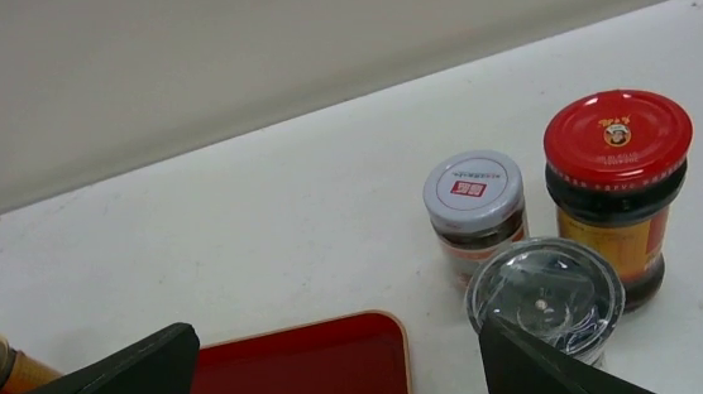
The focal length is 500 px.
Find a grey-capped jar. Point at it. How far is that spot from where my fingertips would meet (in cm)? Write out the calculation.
Where the fingertips would meet: at (337, 331), depth ≈ 14.9 cm
Grey-capped jar: at (474, 206), depth ≈ 29.7 cm
Ahead = object depth - fingertip depth = 29.7 - 14.9 = 14.8 cm
Right of the fingertips ≈ 7.7 cm
Down from the fingertips ≈ -5.5 cm
Straight-line distance = √(ahead² + right² + down²) = √(14.8² + 7.7² + (-5.5)²) = 17.6 cm
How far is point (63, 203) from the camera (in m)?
0.685
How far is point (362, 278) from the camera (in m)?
0.419
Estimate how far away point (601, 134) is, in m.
0.243
